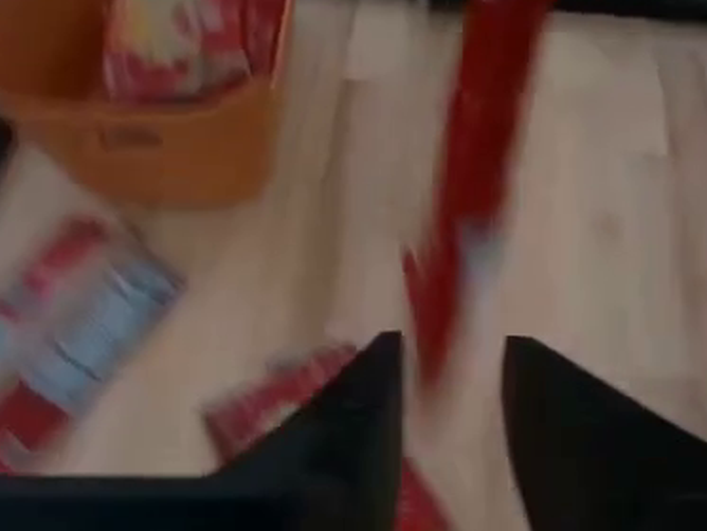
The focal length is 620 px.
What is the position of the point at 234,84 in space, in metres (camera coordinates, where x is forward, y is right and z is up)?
(0.429, -0.081, 0.125)

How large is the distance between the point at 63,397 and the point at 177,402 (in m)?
0.07

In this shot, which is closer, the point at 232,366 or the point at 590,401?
the point at 590,401

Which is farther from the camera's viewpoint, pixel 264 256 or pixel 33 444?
pixel 264 256

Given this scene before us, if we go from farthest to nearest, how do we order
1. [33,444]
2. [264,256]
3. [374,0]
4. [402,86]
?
1. [374,0]
2. [402,86]
3. [264,256]
4. [33,444]

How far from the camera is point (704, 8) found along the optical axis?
0.55 metres

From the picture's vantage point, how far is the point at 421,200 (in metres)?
0.47

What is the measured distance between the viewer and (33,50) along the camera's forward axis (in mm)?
447

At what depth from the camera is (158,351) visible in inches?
16.43

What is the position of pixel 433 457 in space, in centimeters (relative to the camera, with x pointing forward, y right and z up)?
(37.7, 5.0, -11.9)

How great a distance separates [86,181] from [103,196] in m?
0.02

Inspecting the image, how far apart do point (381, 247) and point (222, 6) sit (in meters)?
0.21

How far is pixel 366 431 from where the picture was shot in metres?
0.07

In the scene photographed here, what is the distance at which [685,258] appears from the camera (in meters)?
0.44

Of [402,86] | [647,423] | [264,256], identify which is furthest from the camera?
[402,86]

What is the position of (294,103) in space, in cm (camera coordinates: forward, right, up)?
(52.0, -4.8, 13.6)

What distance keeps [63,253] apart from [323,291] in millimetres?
180

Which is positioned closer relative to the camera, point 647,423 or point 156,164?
point 647,423

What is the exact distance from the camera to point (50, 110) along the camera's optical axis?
1.198 feet

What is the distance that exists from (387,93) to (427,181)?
0.318 ft

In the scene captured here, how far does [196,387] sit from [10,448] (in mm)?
109

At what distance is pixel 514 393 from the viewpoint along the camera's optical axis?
95mm

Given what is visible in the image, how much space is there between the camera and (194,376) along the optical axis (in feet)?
1.34
